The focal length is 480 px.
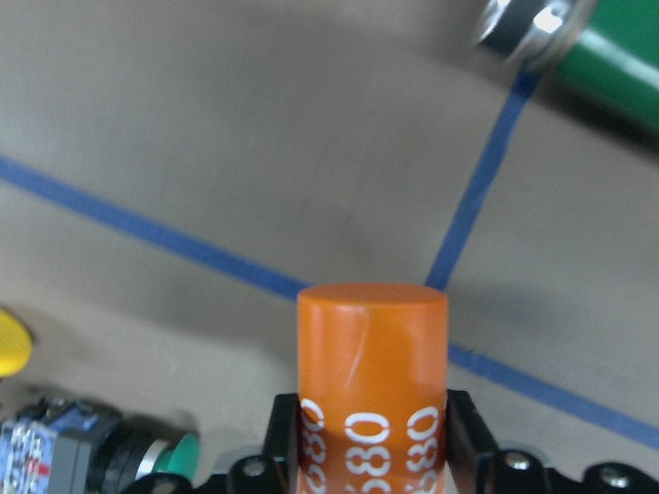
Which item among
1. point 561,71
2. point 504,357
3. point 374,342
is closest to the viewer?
point 374,342

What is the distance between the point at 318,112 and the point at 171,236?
87mm

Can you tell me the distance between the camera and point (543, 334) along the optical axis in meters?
0.225

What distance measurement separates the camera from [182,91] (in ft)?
0.694

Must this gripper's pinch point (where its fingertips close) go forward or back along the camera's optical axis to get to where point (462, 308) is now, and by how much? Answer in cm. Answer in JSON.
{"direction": "forward", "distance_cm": 6.2}

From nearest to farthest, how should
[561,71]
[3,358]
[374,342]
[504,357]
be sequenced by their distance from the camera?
[374,342]
[561,71]
[3,358]
[504,357]

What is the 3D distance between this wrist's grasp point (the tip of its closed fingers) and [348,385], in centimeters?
3.6

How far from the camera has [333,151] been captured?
21.5 cm

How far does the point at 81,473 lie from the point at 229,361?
7.4 cm

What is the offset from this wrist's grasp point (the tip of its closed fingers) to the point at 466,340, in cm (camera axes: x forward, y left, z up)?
(6.4, -5.1, 1.5)

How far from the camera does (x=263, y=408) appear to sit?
224mm

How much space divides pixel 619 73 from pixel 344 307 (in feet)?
0.368

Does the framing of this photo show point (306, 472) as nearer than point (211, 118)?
Yes

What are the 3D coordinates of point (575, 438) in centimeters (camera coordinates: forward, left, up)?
(22.9, -11.7, -9.1)

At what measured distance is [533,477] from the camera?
105 mm

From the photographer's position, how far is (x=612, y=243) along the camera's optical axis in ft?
0.728

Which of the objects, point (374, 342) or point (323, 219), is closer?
point (374, 342)

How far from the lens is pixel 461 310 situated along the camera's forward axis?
223 millimetres

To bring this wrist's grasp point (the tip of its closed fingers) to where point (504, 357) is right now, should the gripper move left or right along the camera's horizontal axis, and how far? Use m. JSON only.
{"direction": "right", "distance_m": 0.068}

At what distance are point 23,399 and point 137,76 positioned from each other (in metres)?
0.158

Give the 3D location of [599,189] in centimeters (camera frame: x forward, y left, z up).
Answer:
(21.9, -12.3, 2.7)

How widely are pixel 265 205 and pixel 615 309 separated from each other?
17.1 centimetres

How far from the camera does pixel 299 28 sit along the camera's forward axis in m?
0.211

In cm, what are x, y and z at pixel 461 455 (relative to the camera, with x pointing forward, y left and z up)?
(13.5, -3.6, -5.8)

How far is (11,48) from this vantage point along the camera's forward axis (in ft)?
0.682

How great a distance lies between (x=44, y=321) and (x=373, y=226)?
157 mm

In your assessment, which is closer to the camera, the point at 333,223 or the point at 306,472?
the point at 306,472
